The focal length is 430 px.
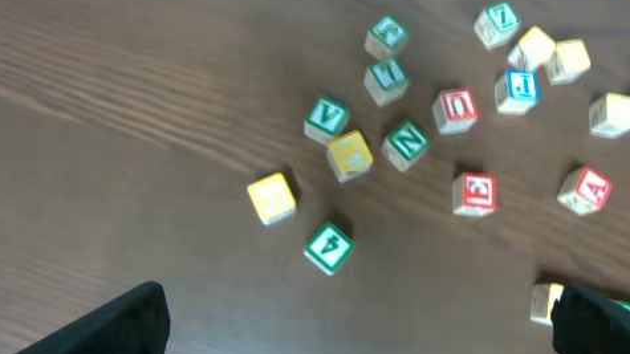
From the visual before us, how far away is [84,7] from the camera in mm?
434

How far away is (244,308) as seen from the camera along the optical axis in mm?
361

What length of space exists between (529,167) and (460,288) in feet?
0.450

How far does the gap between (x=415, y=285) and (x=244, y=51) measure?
0.272 meters

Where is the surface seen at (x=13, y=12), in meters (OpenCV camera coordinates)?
(-0.285, -0.157, 0.430)

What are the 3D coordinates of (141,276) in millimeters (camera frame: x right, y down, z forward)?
(-139, 80, 366)

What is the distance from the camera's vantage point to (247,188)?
1.271ft

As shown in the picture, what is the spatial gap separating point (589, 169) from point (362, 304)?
0.782ft

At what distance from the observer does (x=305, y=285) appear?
1.203 feet

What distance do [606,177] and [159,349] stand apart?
0.442 metres

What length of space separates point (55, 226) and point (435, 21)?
402mm

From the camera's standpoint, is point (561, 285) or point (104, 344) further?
point (561, 285)

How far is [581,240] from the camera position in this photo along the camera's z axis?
0.381m

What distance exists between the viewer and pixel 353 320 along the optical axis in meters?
0.360

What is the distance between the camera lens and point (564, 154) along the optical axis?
40.4 cm

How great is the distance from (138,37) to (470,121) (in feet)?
1.067

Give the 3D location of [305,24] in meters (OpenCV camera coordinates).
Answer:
(-0.009, -0.156, 0.435)

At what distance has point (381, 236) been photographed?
37.9cm

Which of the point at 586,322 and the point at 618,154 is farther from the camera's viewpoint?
the point at 618,154

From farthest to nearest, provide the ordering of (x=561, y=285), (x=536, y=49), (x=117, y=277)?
(x=536, y=49) > (x=117, y=277) > (x=561, y=285)

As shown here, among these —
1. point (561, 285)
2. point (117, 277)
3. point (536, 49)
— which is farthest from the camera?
point (536, 49)

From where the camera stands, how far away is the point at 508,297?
36.7 cm

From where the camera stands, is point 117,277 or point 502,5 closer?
point 117,277
